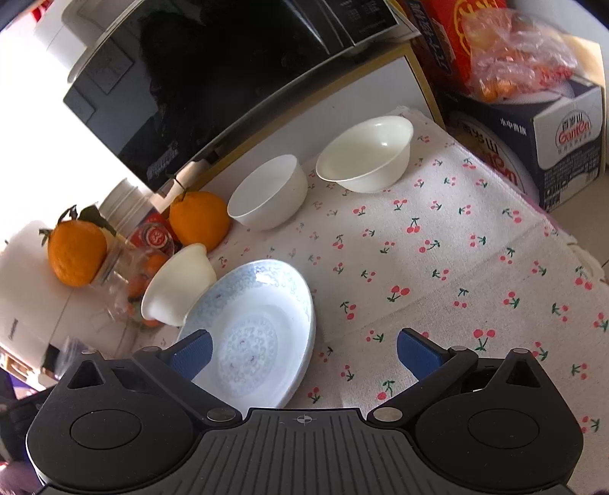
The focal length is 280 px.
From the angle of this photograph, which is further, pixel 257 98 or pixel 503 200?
pixel 257 98

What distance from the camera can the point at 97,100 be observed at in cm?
27.6

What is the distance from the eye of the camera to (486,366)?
7.6 cm

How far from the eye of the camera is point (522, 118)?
1.040ft

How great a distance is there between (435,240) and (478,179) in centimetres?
7.6

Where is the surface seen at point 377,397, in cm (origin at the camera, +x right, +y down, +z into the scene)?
(4.7, 8.7, 16.6)

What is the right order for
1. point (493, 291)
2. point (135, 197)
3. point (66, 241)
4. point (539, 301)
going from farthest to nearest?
point (135, 197), point (66, 241), point (493, 291), point (539, 301)

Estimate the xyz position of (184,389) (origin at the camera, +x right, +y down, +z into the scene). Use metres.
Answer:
(-0.032, 0.034, 0.066)

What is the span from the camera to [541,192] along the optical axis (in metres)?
0.392

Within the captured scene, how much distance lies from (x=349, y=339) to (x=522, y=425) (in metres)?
0.166

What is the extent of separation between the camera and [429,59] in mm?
486

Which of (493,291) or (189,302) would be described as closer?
(493,291)

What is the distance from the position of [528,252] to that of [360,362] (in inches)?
5.63

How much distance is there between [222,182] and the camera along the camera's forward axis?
0.452 meters

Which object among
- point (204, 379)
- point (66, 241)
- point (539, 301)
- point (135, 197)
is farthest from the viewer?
point (135, 197)

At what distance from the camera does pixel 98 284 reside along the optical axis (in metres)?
0.330

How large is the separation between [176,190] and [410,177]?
0.420m

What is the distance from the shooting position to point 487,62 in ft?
1.110

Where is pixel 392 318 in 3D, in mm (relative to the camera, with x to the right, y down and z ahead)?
(62, 40, 194)

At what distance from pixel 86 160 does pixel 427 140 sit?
19.94 inches

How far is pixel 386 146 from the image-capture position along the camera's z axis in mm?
297

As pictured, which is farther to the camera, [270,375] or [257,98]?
[257,98]

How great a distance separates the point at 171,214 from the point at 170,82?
195 millimetres
